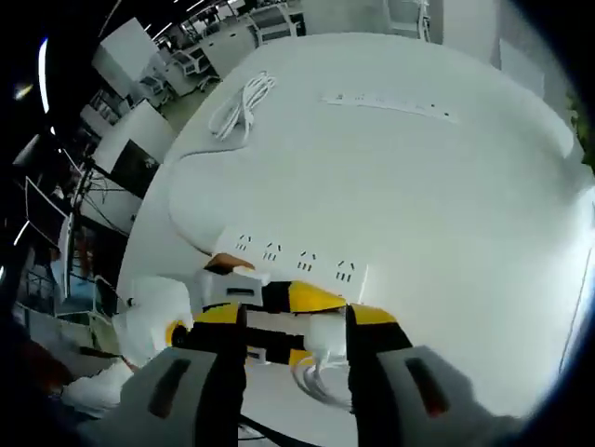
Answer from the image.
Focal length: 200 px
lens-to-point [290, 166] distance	309 millimetres.
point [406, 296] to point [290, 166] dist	254 millimetres.
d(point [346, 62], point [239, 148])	390 millimetres.
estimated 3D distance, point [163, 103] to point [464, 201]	4670 millimetres.
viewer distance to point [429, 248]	204 millimetres.
